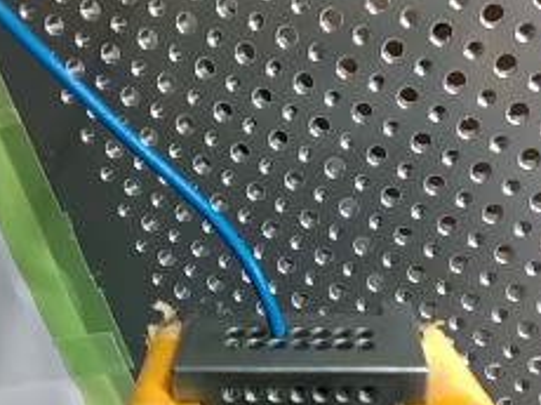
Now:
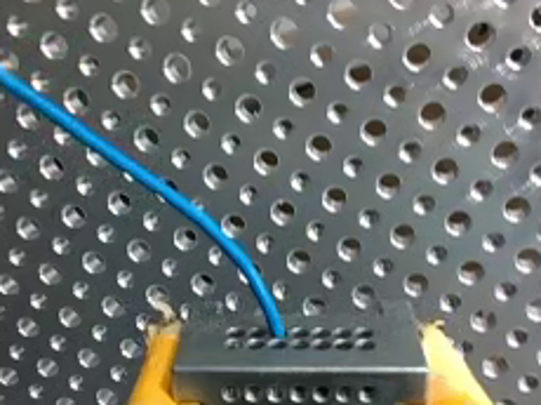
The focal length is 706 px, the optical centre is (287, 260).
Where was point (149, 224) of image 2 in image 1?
[344, 144]
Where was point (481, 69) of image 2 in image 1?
out of view
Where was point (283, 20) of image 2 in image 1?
out of view
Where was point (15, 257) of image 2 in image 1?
[225, 179]
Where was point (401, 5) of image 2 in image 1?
out of view
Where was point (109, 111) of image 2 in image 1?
[314, 45]
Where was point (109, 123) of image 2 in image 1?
[313, 55]
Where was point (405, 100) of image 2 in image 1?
out of view
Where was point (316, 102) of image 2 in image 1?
[504, 25]
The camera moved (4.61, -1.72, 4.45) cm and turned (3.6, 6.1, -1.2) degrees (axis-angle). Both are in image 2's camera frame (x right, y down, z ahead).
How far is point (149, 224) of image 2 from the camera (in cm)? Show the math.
Match in image 1: (344, 144)
Lens distortion: small
With the camera's turn undone = (344, 144) rotated by (-3.6, -6.1, 1.2) degrees = (270, 190)
Disparity in x = 270 - 149 = 121 px
Pixels from centre = 270 - 287 = -17 px
Depth = (focal length * move right - pixels from centre * move ahead) / disparity = (706 * 4.61 - (-17) * 4.45) / 121 = (3254.66 - (-75.65)) / 121 = 3330.31 / 121 = 27.5 cm
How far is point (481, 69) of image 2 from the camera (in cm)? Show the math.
Match in image 1: out of view, so can't triangulate
Estimated depth ~ 23.2 cm
